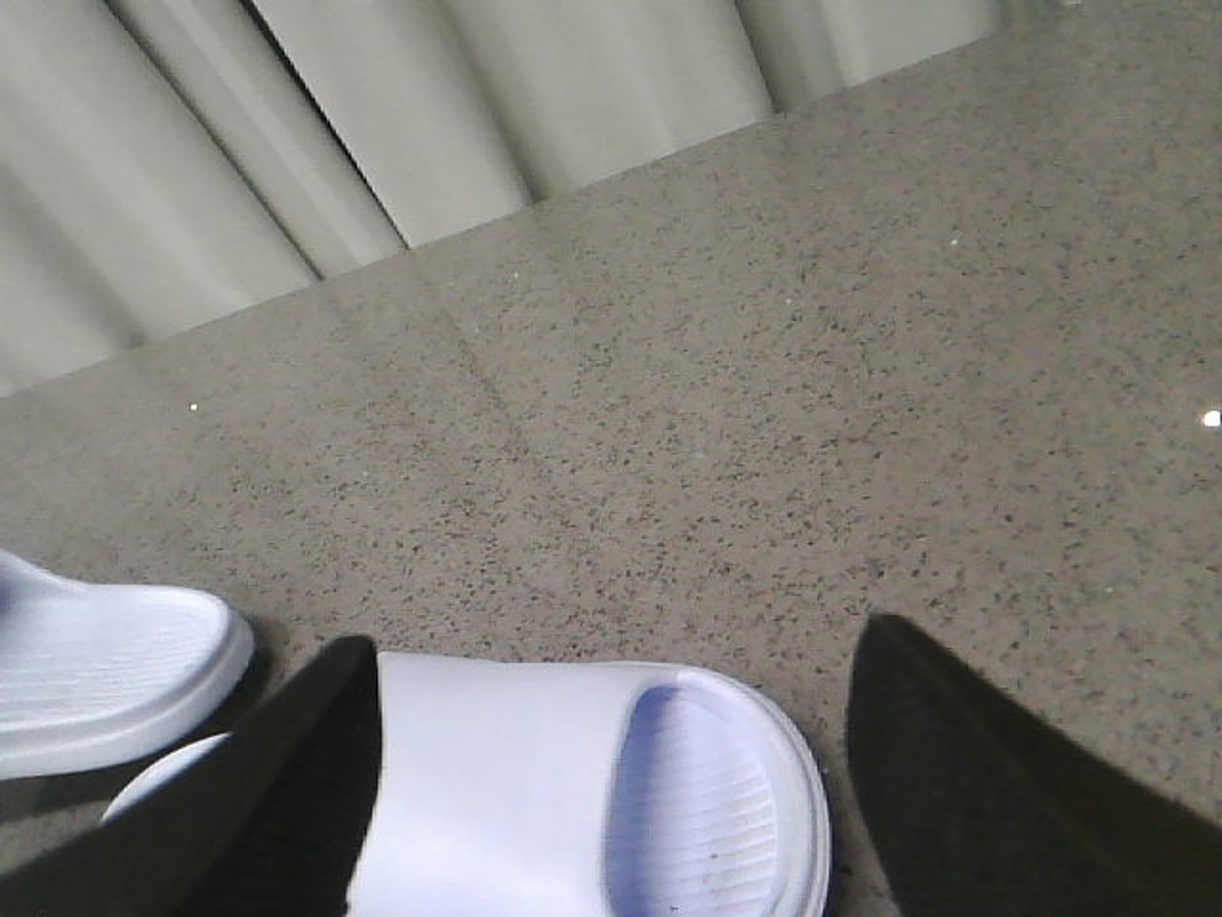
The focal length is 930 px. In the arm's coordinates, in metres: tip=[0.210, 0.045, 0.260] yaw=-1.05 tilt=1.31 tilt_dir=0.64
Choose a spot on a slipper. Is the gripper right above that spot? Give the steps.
Slipper: at (111, 669)
Where the gripper would land: below the image
Gap right in the image ≈ -0.253 m
Gap up in the image ≈ 0.166 m
Image right, in the arm's axes = (cos(yaw), sin(yaw)) = (cos(-1.05), sin(-1.05)) = (0.498, -0.867)
Image up, in the arm's axes = (-sin(yaw), cos(yaw)) = (0.867, 0.498)
Move = gap right × image right + gap up × image up = -0.253 × (0.498, -0.867) + 0.166 × (0.867, 0.498) = (0.018, 0.302) m
Target = tip + move = (0.210, 0.045) + (0.018, 0.302) = (0.228, 0.347) m
Distance to move = √(0.018² + 0.302²) = 0.303 m
Lined up (within 0.02 m)? 0.303 ≥ 0.02, so no
